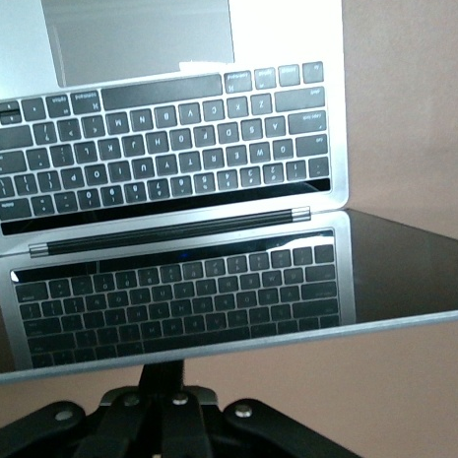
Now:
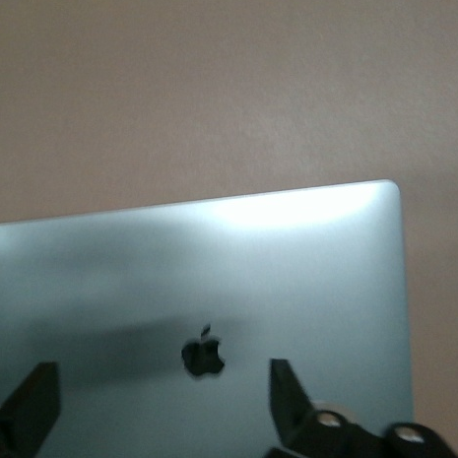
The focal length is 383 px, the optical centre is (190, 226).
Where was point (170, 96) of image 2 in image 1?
out of view
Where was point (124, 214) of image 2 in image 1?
out of view
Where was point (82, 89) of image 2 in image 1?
out of view
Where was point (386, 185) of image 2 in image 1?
out of view
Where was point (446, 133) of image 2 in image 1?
out of view
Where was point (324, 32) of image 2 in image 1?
out of view
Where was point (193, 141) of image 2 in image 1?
out of view
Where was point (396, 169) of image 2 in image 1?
out of view
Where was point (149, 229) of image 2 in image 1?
out of view
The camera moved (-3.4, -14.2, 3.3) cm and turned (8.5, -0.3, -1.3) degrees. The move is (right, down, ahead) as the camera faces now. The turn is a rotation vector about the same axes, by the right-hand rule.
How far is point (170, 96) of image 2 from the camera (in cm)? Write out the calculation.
Same point in image 1: out of view, so can't triangulate
Estimated depth ≈ 26.2 cm
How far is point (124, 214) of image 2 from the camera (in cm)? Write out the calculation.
Same point in image 1: out of view, so can't triangulate
Estimated depth ≈ 26.3 cm
